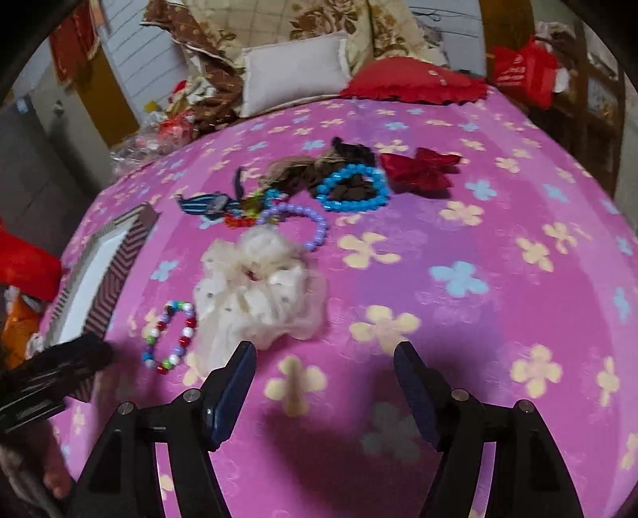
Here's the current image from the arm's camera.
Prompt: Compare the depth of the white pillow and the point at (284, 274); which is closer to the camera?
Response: point at (284, 274)

